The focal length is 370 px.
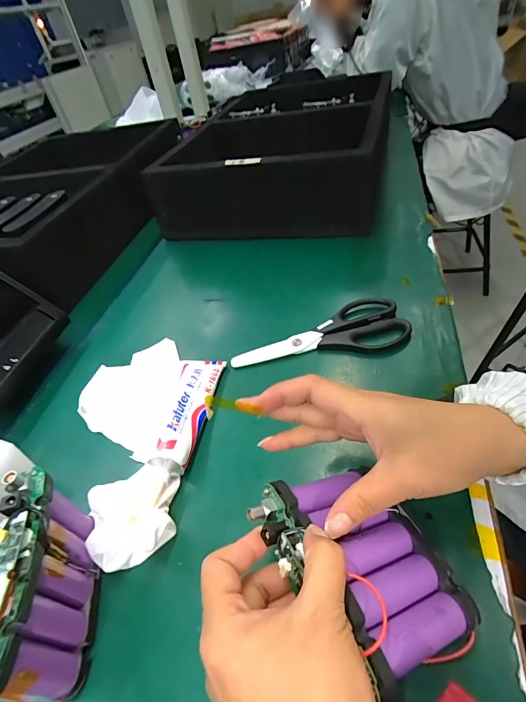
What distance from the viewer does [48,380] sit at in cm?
44.8

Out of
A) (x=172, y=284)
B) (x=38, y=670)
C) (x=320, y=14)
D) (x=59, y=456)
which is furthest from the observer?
(x=320, y=14)

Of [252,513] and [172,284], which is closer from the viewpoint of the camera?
[252,513]

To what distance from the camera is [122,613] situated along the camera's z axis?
0.837ft

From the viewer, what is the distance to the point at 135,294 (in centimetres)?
54.4

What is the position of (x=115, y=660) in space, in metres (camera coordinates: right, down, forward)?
(-0.096, 0.202, 0.239)

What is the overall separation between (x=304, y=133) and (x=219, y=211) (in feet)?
1.045

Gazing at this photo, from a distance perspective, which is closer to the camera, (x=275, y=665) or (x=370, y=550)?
(x=275, y=665)

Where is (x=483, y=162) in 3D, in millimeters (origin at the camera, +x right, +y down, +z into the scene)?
(688, -588, 1142)

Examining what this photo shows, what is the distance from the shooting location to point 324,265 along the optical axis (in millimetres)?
536

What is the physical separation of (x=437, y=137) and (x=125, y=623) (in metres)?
1.419

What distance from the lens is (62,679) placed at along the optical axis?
0.217 meters

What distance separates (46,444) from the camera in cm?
39.5

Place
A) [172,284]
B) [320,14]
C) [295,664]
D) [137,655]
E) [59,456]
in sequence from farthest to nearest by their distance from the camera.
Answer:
[320,14] > [172,284] > [59,456] > [137,655] > [295,664]

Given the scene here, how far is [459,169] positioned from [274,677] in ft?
4.528

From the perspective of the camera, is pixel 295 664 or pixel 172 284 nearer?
pixel 295 664

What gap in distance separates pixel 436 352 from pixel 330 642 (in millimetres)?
282

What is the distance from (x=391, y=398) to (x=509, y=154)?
132.2cm

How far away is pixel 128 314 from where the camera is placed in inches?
20.43

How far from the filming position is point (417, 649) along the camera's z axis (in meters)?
0.183

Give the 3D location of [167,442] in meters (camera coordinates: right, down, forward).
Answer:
(-0.082, 0.078, 0.312)

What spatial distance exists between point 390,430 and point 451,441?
0.032 meters

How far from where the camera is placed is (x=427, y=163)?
1.167m
